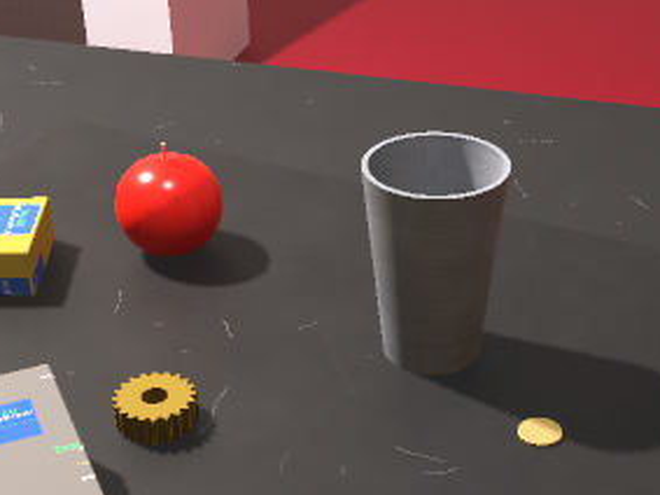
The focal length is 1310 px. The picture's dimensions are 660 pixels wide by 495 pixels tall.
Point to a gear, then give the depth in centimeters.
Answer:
[155,407], 65.3 centimeters

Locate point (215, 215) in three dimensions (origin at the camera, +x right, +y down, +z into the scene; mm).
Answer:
(-69, -19, 797)

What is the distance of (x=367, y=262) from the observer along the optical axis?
80.2 centimetres

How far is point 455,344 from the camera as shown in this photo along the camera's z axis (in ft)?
2.26

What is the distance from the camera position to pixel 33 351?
2.383 ft

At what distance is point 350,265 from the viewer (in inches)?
31.51

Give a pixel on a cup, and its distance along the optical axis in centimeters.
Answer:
[434,243], 64.8 centimeters

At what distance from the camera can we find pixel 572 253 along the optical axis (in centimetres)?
80.6

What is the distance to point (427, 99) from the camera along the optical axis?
3.344 feet

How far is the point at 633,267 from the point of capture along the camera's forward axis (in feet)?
2.59

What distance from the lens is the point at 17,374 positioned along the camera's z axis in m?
0.62
